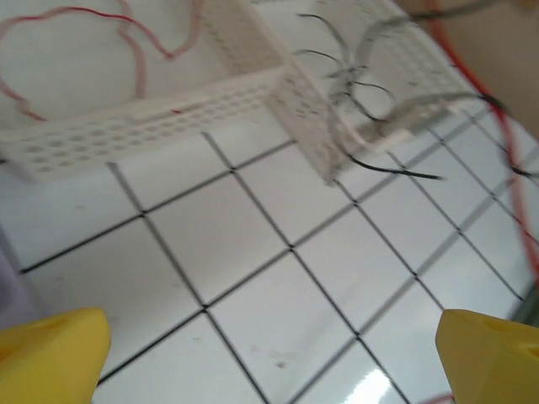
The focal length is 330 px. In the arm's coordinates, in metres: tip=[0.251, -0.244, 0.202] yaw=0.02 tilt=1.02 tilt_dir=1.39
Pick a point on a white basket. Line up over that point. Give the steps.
White basket: at (70, 63)
Spot straight below the gripper: (193, 369)
Offset right in the image: about -0.159 m
Offset up in the image: about 0.280 m
Image right, in the arm's axes = (cos(yaw), sin(yaw)) = (cos(0.02), sin(0.02)) = (1.000, 0.020)
Image up, in the arm's axes = (-sin(yaw), cos(yaw)) = (-0.020, 1.000)
Move = offset right * image right + offset up * image up = -0.159 * (1.000, 0.020) + 0.280 * (-0.020, 1.000) = (-0.165, 0.277) m
Target = tip + move = (0.251, -0.244) + (-0.165, 0.277) = (0.086, 0.033) m
Distance to move = sqrt((-0.165)^2 + 0.277^2) = 0.322 m
Lined up before moving (within 0.02 m)? 0.322 >= 0.02, so no
